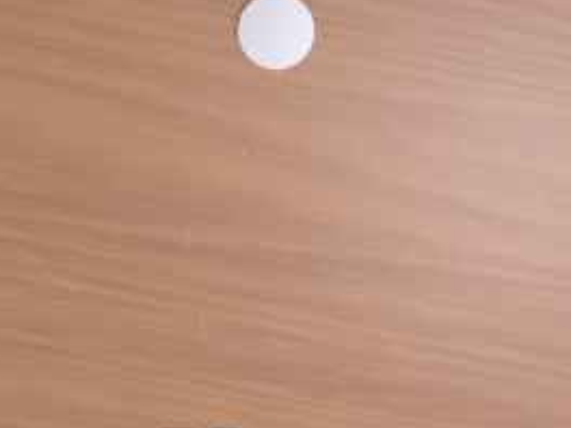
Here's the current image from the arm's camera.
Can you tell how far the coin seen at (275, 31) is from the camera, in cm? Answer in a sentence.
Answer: The estimated depth of the coin seen at (275, 31) from the camera is 26.1 cm.
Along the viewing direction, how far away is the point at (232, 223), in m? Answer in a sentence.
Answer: The distance between the lens and the point at (232, 223) is 0.285 m.
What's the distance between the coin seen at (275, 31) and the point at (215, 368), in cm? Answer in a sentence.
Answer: As the crow flies, the coin seen at (275, 31) to the point at (215, 368) is 12.5 cm.
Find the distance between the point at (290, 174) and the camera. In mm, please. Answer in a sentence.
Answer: The point at (290, 174) lies at roughly 280 mm from the camera.
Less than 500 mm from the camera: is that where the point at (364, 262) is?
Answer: yep
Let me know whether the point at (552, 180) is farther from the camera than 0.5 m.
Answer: nope
